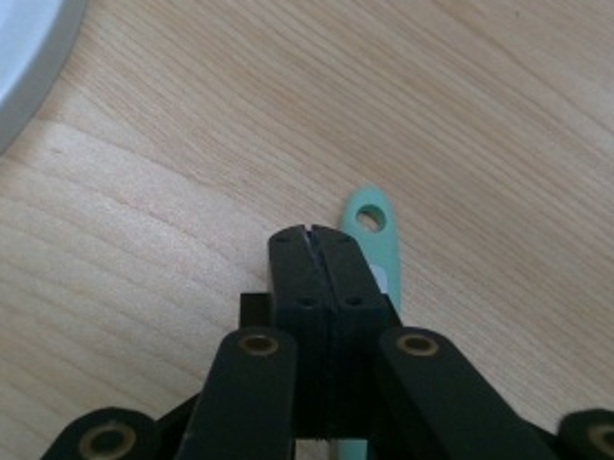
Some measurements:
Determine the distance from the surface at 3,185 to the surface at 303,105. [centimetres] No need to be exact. Straight line: 8 centimetres.
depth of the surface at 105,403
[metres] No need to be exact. Around 0.10 metres.
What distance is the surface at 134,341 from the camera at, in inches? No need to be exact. I'd estimate 4 inches.
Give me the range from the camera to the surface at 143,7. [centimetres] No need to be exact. Its depth is about 13 centimetres.
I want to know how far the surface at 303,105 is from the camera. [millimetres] It's about 134 millimetres away.
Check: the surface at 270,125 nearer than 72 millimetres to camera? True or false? False
